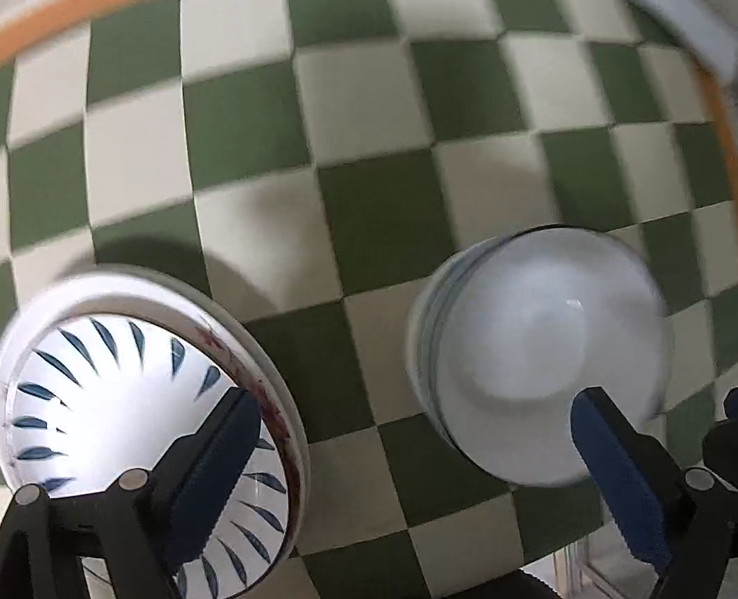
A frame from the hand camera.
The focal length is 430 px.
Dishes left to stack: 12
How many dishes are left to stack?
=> 12 dishes
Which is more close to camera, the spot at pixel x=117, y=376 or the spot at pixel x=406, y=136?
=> the spot at pixel x=117, y=376
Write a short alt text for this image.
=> Robot gripper above stacked dishes on a checked surface
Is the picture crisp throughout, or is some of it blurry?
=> Some of it is blurry
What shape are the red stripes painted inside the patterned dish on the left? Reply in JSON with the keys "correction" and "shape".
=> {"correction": "The marks are dark blue, not red", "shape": "leaf or teardrop"}
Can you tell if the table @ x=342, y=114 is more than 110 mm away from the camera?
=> yes
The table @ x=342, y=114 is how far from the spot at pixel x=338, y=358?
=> about 148 mm
